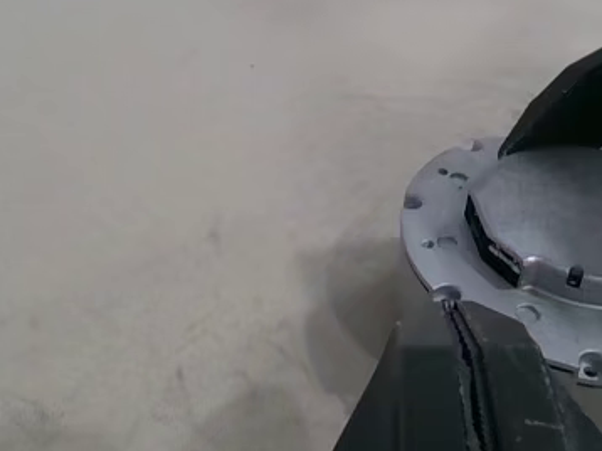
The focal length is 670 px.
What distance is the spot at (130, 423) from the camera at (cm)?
Its depth is about 15.5 cm.
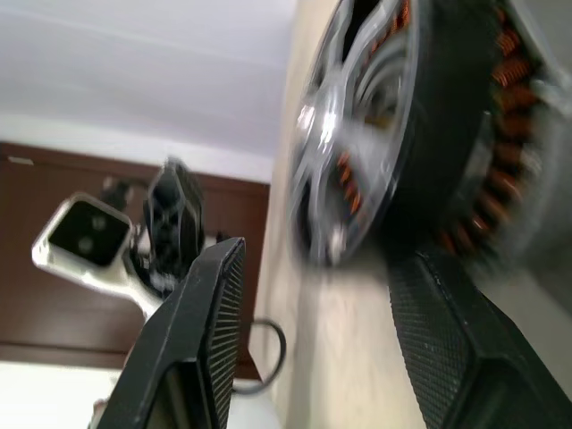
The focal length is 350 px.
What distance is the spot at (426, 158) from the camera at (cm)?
Its depth is about 6.8 cm.
